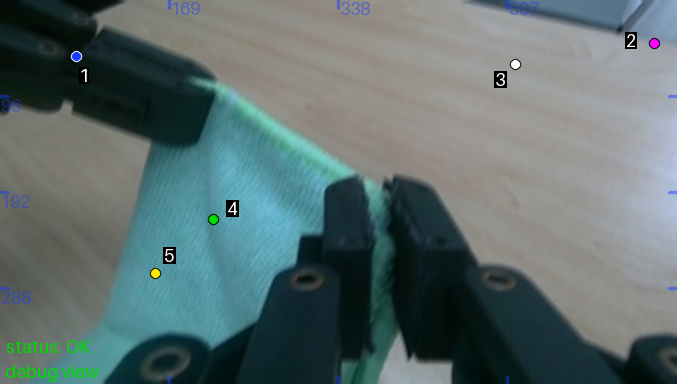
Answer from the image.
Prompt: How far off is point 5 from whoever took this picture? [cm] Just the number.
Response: 15.2

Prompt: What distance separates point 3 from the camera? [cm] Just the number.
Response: 31.2

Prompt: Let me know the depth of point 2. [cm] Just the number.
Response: 31.5

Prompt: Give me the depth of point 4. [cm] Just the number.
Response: 13.0

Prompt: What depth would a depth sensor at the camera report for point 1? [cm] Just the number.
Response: 13.9

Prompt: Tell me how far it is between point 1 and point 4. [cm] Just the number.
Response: 7.3

